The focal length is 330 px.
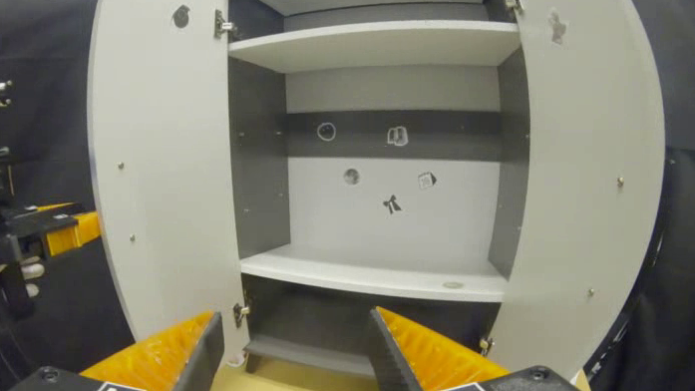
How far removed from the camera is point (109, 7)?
0.211m

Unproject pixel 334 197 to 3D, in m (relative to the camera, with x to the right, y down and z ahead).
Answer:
(-0.034, 0.008, 0.849)

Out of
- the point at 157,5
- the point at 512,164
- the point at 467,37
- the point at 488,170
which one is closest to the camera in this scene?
the point at 157,5

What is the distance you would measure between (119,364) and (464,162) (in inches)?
30.14

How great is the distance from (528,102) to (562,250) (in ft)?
0.847

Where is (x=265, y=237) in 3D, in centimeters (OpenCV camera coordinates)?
(-19.4, 11.7, 74.2)

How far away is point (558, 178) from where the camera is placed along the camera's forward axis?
302mm

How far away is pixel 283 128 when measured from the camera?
78.5 cm

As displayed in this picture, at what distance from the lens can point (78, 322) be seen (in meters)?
0.760

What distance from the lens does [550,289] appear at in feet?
0.968

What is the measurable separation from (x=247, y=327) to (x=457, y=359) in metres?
0.675

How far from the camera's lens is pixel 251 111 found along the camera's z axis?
61.4cm

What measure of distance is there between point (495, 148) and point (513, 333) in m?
0.475

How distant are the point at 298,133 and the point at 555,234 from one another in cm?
67.3

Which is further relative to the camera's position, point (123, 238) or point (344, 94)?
point (344, 94)

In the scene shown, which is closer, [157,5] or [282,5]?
[157,5]

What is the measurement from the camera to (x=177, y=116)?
37.3cm

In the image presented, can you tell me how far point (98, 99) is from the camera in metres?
0.237

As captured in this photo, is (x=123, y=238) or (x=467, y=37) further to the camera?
(x=467, y=37)

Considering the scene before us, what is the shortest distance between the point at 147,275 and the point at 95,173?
17.3cm

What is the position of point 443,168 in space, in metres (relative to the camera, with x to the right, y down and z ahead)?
(0.235, -0.074, 0.754)

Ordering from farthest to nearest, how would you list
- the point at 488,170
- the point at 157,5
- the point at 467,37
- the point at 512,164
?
the point at 488,170 → the point at 512,164 → the point at 467,37 → the point at 157,5

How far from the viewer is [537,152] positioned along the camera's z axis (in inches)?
14.30
